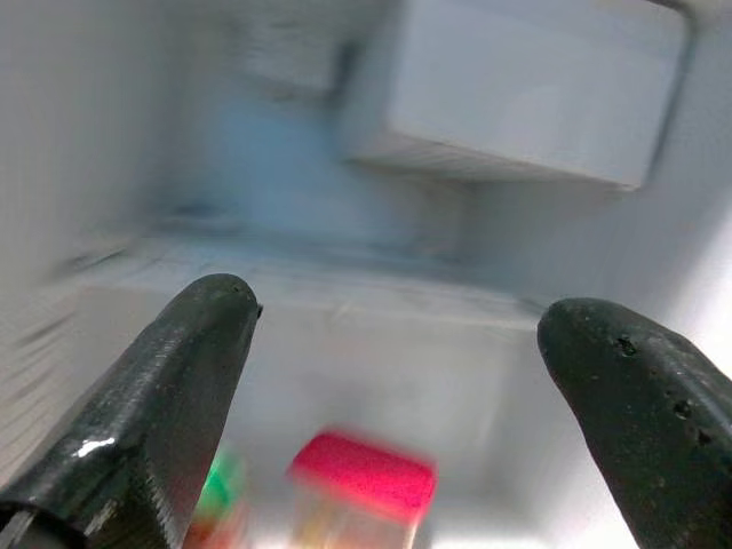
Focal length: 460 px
How far from the camera would you say the spot at pixel (17, 206) is?
That's 17.9 cm.
What's the as-the-crow-flies distance from the spot at pixel (583, 153) to the spot at pixel (335, 72)?
The distance is about 25.1 cm.
am i right that the spot at pixel (189, 378) is further from camera than the spot at pixel (577, 386)
Write 1 for yes and 0 for no.
0
Is the spot at pixel (335, 72) more distant from the camera than 80 cm? Write 1 for yes and 0 for no.
0
Now find how far the spot at pixel (675, 85) is from the spot at pixel (644, 141).
Roughly 3.7 cm in a straight line.
Taking 20 cm as the threshold, is the spot at pixel (644, 141) beyond it from the camera? Write 1 for yes and 0 for no.
1
